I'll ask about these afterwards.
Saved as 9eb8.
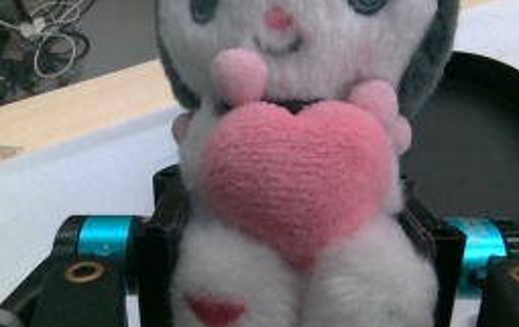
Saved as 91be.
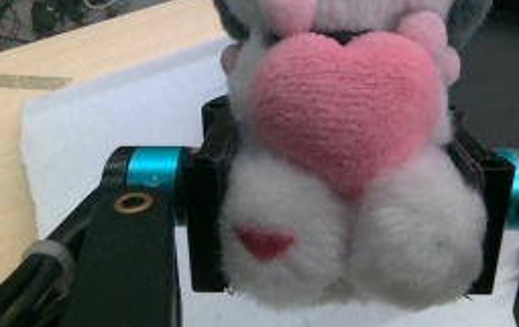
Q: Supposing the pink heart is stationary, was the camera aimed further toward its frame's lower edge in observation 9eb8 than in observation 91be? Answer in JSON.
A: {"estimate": "no"}
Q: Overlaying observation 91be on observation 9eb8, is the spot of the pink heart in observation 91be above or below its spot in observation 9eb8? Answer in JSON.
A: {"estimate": "above"}
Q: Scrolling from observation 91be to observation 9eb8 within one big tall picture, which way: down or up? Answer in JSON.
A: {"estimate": "up"}
